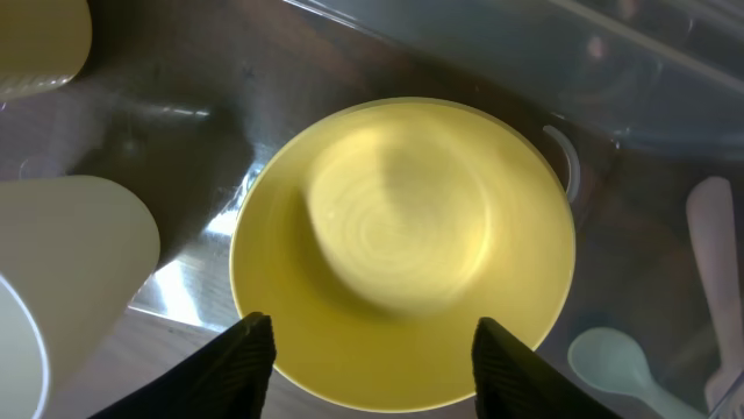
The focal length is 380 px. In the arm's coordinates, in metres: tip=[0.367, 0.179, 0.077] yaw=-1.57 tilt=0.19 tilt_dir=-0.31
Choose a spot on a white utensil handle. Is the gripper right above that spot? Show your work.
White utensil handle: pixel (709, 201)
Going straight down, the gripper lands at: (358, 238)
Offset right in the image: about 0.169 m
Offset up in the image: about 0.017 m
Image right, in the arm's axes = (cos(yaw), sin(yaw)) = (cos(-1.57), sin(-1.57)) = (0.001, -1.000)
Image up, in the arm's axes = (-sin(yaw), cos(yaw)) = (1.000, 0.001)
Move = offset right * image right + offset up * image up = 0.169 * (0.001, -1.000) + 0.017 * (1.000, 0.001) = (0.017, -0.169) m
Target = tip + move = (0.367, 0.179) + (0.017, -0.169) = (0.384, 0.010) m
Length of the move = sqrt(0.017^2 + (-0.169)^2) = 0.170 m
Lined up (within 0.02 m)? 0.170 >= 0.02, so no
